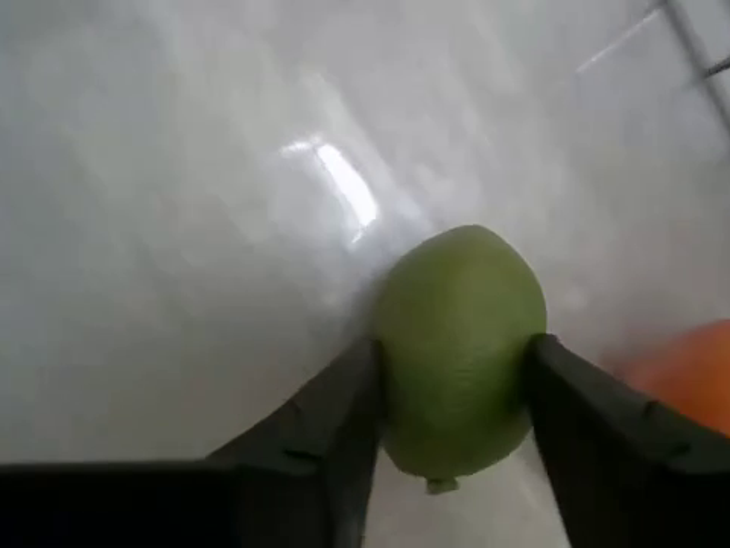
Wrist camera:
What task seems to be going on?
A gripper seems to be picking up or placing a green fruit-like object.
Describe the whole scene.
Two black gripper fingers hold a green, rounded object that looks like a fruit, with a small stub at one end. Beneath it is a shiny, pale grey surface with a bright reflection. A blurry orange object is partly visible at the right edge, and thin dark bars show in the top right corner.
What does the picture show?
A close view of a black gripper holding a green fruit-like object over a glossy grey surface, with something orange at the right edge.
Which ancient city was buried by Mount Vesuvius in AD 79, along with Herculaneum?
Pompeii
what is distance of the small round green toy fruit near 457,349 to the camera
In centimetres, please. Number only.
10.2
